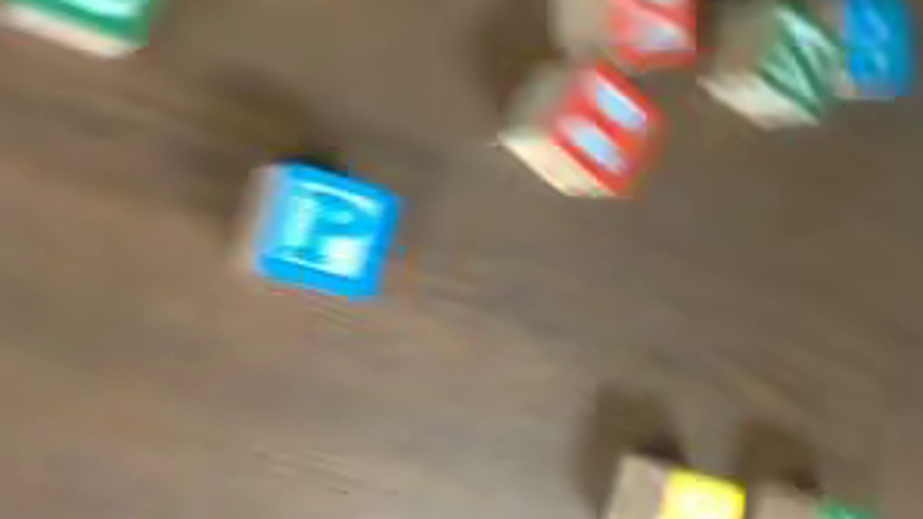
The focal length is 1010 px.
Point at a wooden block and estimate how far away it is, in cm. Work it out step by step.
Position in the image: (582, 125)
Edge pixels: (526, 87), (640, 169)
Size in pixels = √((640 − 526)² + (169 − 87)²) = 140 px
True size ≈ 4.5 cm
Depth = focal length × true size ÷ size in pixels = 1010 × 4.5 ÷ 140 = 32.5 cm
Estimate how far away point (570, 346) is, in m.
0.336
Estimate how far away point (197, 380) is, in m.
0.284
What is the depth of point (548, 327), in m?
0.332
